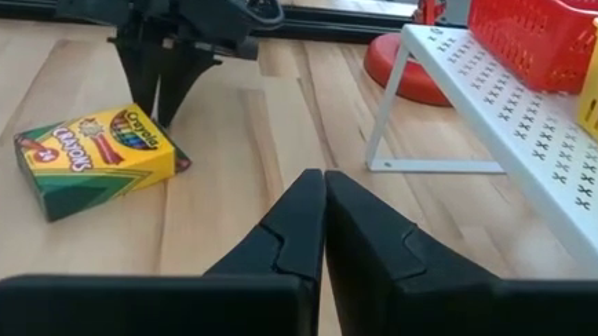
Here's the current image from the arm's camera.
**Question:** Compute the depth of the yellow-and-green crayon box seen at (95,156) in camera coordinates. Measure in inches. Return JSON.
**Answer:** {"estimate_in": 12.9}

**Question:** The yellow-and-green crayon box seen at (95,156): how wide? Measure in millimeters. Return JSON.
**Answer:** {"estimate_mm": 98}

